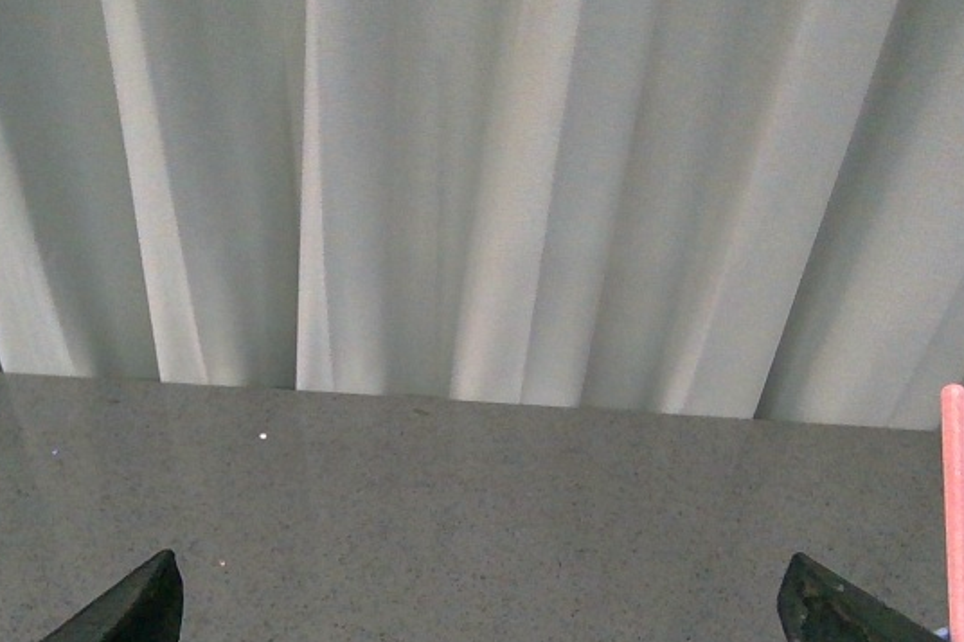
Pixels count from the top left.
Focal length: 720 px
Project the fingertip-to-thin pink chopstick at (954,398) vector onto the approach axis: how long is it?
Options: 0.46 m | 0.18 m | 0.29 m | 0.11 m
0.18 m

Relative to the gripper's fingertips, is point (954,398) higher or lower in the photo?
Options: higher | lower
higher

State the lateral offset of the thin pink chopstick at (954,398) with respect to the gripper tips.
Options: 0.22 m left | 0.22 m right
0.22 m right

